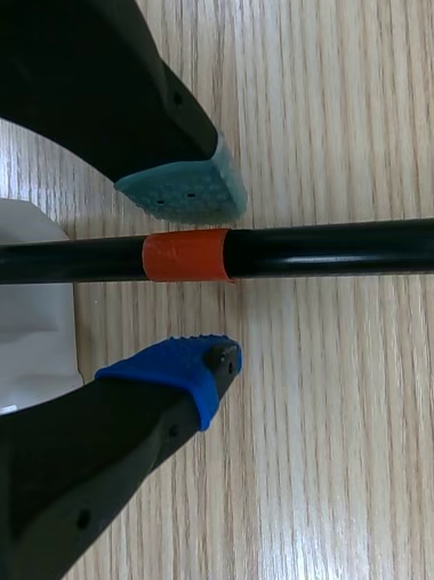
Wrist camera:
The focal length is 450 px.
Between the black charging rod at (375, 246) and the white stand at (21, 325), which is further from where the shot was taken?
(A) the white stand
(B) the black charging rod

A

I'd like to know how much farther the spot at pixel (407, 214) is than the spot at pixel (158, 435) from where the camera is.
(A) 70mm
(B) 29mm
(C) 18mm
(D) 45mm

D

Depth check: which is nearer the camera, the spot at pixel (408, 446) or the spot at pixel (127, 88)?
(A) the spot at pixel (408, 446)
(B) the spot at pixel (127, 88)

B

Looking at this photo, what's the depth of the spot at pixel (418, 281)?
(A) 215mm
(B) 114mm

B

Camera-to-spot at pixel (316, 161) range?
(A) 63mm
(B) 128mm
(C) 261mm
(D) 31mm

B

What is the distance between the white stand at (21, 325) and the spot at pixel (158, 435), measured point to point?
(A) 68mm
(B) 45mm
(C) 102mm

C

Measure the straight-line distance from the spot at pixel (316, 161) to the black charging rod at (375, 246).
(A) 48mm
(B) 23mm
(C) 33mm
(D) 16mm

A

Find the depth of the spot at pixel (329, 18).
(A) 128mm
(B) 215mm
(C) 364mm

A

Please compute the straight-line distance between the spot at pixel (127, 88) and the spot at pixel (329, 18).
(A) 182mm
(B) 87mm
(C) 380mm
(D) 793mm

B

